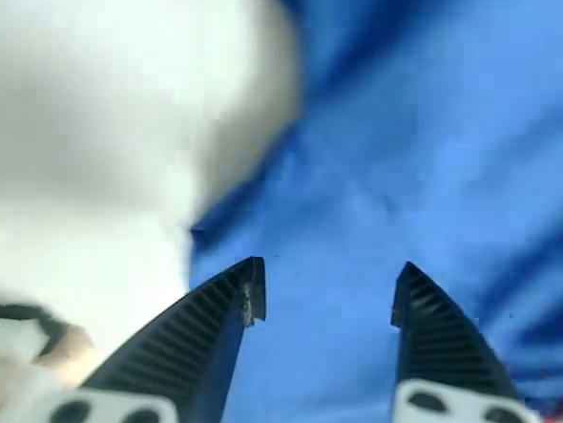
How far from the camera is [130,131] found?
0.425 feet

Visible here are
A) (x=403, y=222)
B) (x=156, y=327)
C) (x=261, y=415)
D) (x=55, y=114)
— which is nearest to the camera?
(x=156, y=327)

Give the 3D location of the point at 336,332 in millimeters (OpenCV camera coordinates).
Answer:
(22, 48, 170)

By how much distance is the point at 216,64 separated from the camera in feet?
0.406

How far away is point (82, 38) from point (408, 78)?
0.094 meters

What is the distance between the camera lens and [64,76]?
0.122 meters

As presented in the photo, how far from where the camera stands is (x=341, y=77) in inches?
5.08

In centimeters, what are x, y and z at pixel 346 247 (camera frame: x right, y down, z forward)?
(2.3, 1.3, 15.4)

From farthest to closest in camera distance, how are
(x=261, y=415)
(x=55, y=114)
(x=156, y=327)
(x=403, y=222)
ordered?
(x=261, y=415) → (x=403, y=222) → (x=55, y=114) → (x=156, y=327)

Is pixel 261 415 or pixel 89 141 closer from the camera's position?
pixel 89 141

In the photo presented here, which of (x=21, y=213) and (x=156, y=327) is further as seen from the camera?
(x=21, y=213)

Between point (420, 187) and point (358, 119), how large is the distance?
0.034m

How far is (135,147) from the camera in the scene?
0.131 meters

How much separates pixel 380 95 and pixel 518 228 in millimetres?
77

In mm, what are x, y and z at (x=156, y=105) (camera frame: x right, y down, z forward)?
(-36, -31, 127)

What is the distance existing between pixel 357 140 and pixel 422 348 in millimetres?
70

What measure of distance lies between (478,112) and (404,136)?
0.025 metres

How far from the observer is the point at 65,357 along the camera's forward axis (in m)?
0.158

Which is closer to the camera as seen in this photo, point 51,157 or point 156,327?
point 156,327

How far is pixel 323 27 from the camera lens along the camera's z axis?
0.123m

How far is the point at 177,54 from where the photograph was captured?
122 mm

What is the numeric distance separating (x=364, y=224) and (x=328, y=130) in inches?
1.46

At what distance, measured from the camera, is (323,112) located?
133mm
